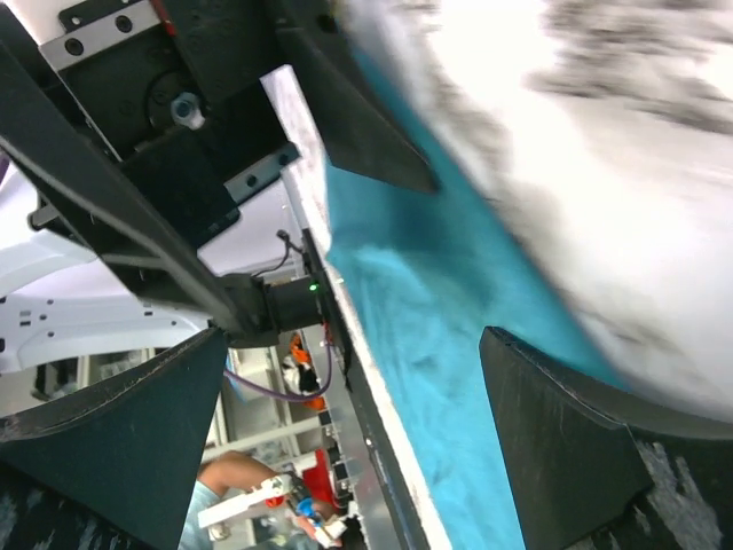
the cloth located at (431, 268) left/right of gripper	right
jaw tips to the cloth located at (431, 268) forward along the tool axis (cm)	5.5
